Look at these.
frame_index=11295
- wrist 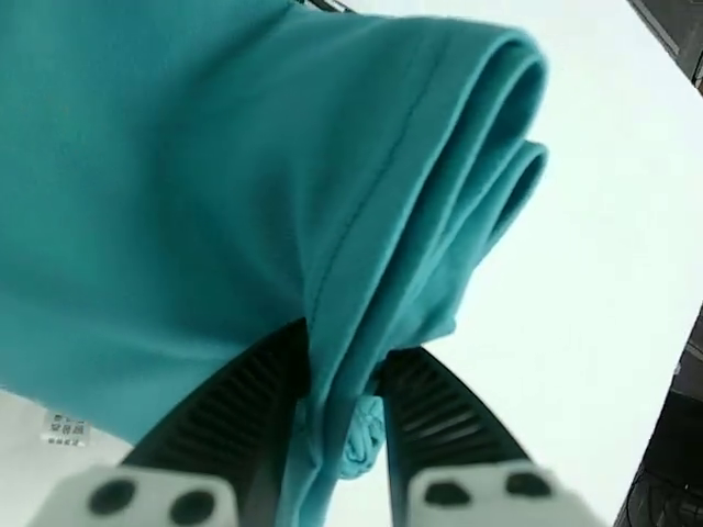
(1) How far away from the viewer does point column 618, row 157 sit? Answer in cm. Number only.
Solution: 31.0
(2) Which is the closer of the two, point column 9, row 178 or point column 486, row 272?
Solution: point column 9, row 178
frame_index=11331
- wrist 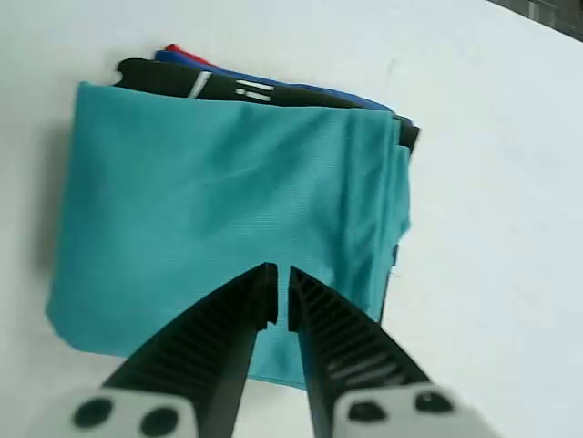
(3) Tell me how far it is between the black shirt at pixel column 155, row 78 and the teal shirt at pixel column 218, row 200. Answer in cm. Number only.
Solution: 7.6
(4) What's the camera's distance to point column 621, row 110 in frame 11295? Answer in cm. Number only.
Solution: 30.5
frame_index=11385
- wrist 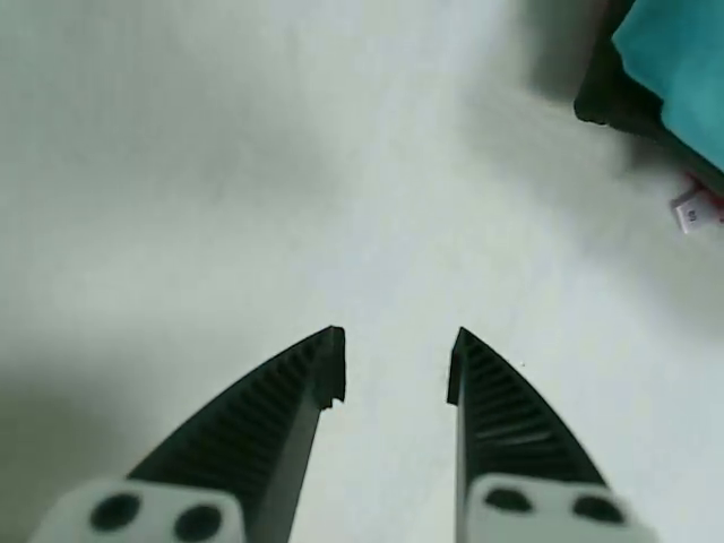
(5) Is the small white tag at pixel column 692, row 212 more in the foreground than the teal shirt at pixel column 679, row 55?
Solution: No
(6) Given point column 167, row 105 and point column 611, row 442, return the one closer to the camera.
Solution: point column 167, row 105
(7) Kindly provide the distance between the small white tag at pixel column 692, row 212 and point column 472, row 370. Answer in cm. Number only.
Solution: 15.1
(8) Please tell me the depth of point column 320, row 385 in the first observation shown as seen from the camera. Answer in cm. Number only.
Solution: 11.3
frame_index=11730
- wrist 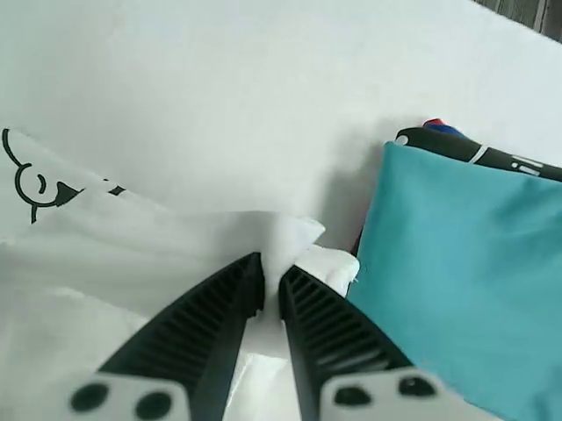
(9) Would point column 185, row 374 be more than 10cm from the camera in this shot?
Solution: No
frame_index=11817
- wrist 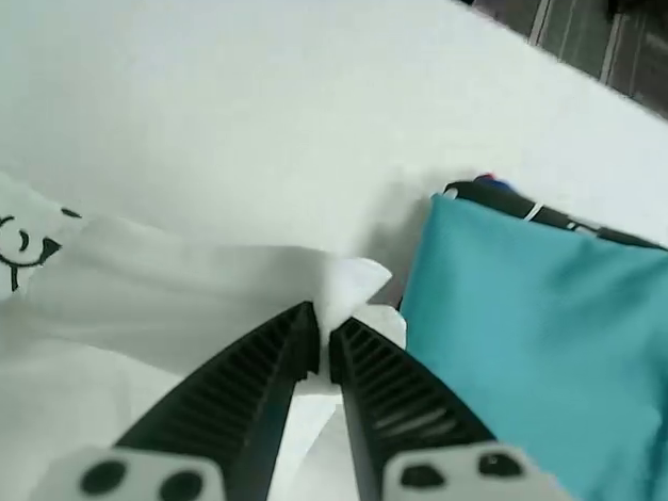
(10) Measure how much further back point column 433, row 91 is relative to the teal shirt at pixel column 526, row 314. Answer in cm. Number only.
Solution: 9.1
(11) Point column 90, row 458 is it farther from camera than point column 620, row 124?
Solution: No
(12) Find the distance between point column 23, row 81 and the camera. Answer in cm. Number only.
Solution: 27.6
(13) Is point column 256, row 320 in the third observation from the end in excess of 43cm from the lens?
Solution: No
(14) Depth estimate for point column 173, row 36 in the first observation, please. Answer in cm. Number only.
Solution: 13.2
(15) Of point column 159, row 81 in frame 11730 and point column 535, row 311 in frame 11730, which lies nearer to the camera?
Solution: point column 535, row 311 in frame 11730
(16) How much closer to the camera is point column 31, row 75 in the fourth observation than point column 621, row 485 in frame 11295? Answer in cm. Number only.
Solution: 9.3
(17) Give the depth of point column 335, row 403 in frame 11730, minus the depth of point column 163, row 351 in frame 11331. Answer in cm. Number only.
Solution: -2.1
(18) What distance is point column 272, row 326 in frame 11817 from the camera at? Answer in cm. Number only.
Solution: 12.3
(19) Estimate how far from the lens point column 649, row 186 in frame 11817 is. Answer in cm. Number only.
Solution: 35.0
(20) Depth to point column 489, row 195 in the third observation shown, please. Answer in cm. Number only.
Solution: 19.4
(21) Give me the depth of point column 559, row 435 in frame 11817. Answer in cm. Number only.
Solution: 22.3
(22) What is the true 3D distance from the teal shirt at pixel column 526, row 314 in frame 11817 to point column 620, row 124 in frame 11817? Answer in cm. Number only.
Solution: 21.1
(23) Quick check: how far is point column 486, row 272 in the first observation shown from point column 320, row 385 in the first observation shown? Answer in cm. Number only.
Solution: 18.1
